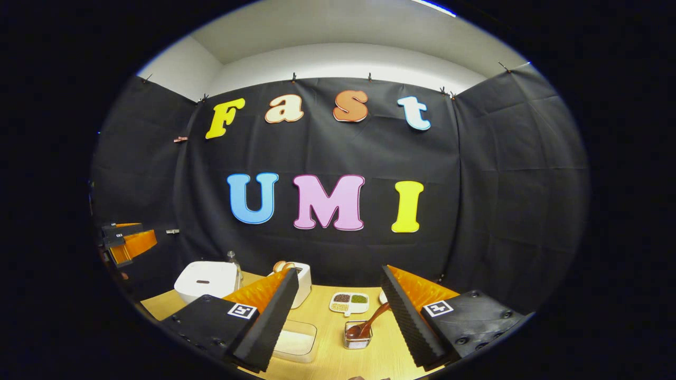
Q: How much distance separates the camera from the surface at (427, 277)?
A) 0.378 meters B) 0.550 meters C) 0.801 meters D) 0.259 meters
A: C
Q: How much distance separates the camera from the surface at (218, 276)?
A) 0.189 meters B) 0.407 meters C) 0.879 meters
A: B
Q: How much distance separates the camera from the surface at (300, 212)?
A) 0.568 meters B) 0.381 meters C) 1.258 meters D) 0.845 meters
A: D
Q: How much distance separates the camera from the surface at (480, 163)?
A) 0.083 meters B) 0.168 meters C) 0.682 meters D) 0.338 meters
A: C
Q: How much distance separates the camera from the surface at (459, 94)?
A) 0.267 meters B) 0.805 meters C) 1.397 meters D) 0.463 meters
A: B
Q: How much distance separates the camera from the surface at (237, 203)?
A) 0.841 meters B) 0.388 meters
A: A
